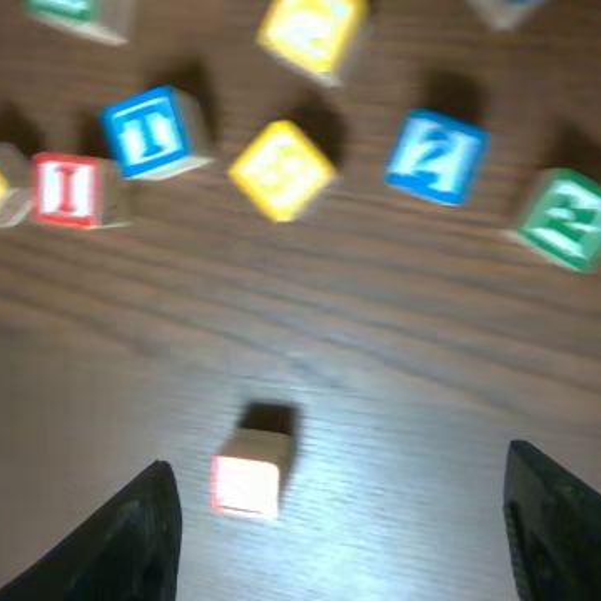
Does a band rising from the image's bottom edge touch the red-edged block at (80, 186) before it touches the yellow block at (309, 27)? yes
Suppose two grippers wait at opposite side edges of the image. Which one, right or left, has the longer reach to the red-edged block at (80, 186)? right
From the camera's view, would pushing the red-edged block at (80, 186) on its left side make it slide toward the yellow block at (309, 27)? yes
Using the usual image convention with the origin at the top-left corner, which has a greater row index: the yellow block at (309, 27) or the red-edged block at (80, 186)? the red-edged block
